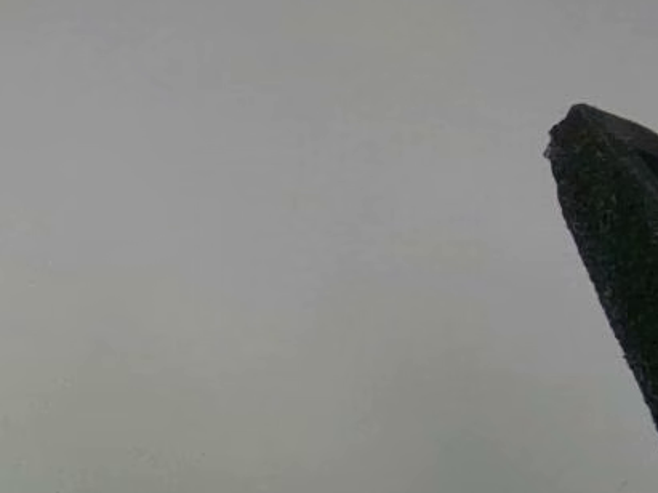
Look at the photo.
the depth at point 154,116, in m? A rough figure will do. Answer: 0.33 meters.
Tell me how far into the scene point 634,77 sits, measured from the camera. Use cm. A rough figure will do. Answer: 39 centimeters.
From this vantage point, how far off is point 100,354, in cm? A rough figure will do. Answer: 26 centimeters.
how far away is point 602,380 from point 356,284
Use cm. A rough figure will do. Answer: 6 centimeters.
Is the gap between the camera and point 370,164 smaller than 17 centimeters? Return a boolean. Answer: False
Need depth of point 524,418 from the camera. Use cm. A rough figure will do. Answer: 27 centimeters.
